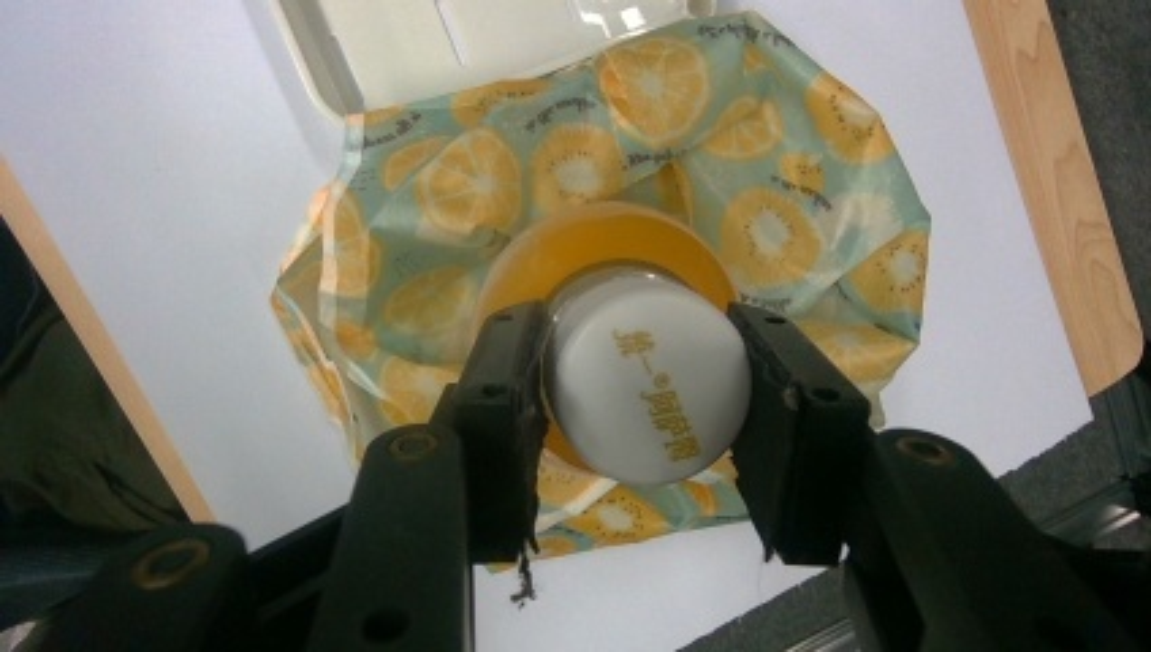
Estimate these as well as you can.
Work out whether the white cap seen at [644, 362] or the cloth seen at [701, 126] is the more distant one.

cloth

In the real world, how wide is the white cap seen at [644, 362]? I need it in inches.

1.2

